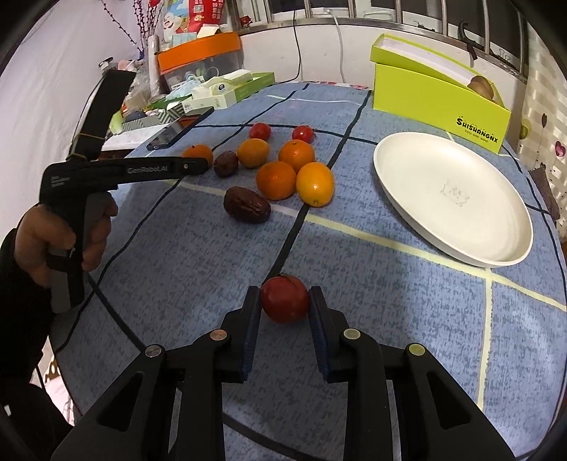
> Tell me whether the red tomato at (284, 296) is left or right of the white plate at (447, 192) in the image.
left
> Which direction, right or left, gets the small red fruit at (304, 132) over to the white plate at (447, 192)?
right
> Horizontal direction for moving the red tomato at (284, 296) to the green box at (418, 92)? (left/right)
right
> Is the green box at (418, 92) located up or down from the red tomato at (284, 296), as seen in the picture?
up
